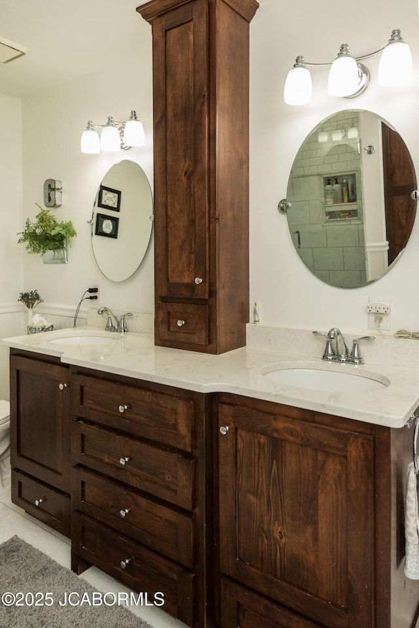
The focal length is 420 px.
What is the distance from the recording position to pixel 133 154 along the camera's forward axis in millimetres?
2506

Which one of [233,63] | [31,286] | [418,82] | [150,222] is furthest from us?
[31,286]

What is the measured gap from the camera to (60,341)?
7.94 feet

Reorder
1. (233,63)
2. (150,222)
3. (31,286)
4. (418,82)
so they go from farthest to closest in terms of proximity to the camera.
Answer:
(31,286)
(150,222)
(233,63)
(418,82)

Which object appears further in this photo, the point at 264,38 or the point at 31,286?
the point at 31,286

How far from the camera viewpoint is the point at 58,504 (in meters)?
1.96

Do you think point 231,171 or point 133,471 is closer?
point 133,471

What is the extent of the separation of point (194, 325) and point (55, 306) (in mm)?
1504

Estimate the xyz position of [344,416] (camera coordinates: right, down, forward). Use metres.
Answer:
(0.36, 0.28, 1.14)

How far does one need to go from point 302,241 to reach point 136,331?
44.3 inches

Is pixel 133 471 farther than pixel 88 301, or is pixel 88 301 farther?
pixel 88 301

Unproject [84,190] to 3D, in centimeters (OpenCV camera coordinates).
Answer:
(-83, -82, 280)

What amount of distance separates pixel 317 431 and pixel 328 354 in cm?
59

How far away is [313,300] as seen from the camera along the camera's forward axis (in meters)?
1.89

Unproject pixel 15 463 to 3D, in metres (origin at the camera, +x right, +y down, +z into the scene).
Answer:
(-1.01, 0.78, 2.20)

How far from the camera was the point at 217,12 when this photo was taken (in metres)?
1.77

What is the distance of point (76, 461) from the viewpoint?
181 cm

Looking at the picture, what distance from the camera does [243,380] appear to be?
1.43 m

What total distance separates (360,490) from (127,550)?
976 millimetres

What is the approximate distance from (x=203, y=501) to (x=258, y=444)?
0.94ft

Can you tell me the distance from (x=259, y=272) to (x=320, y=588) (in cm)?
130

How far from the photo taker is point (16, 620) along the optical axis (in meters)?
1.57

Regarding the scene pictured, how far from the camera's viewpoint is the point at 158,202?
2.01 m
